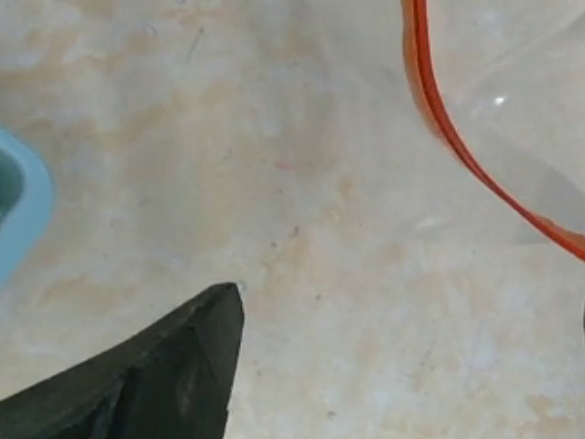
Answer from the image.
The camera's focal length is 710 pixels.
[request] farther from camera: the spot at pixel (245, 210) or the spot at pixel (578, 35)?
[reply] the spot at pixel (578, 35)
[request] Tell me the distance from the viewpoint to the spot at pixel (505, 428). (in inches)
[reply] 17.8 in
[request] From this vantage point, how far off is the spot at pixel (112, 341) in inches?
[reply] 13.2 in
[request] Based on this photo, what's the distance between the spot at pixel (505, 428) and the spot at pixel (143, 179) in inches?
[reply] 11.0 in
[request] Could you estimate how far the spot at pixel (172, 248) is from the camera in inches?
[reply] 13.8 in
[request] distance camera the spot at pixel (143, 179)
(in inches)
[reply] 13.5 in
[request] For this image, determine the depth of the spot at pixel (232, 412). (in inches)
[reply] 14.2 in
